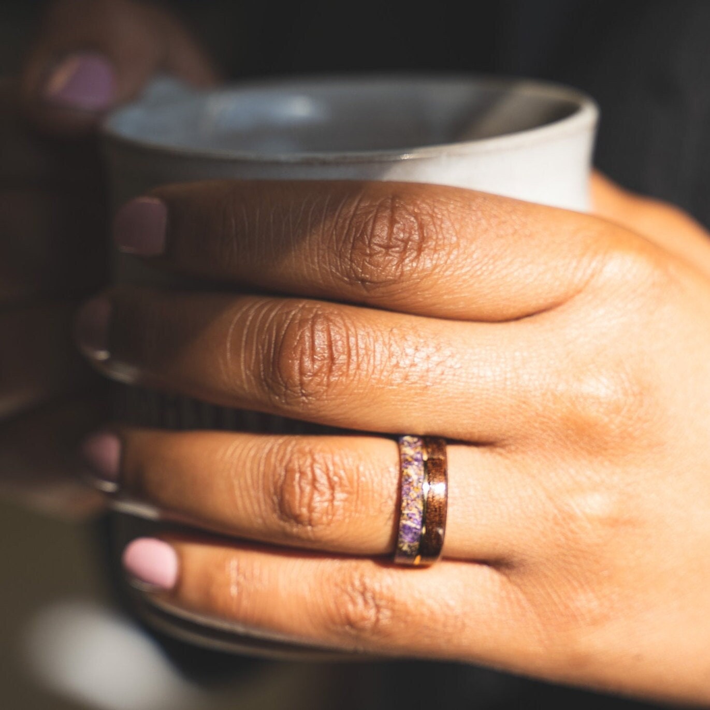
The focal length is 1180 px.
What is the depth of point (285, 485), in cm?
20.1
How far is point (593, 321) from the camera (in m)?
0.199
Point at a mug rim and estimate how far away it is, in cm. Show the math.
Location: (380, 154)
Endpoints: (103, 136), (597, 111)
Apparent size = √((597 − 103)² + (136 − 111)²) = 495 px
Physical size ≈ 8.7 cm
Distance = focal length × physical size ÷ apparent size = 1180 × 8.7 ÷ 495 = 20.7 cm
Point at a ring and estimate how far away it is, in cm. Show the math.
Location: (421, 500)
Endpoints: (418, 565), (424, 437)
Apparent size = √((424 − 418)² + (565 − 437)²) = 128 px
Physical size ≈ 2.1 cm
Distance = focal length × physical size ÷ apparent size = 1180 × 2.1 ÷ 128 = 19.4 cm
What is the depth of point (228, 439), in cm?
20.8
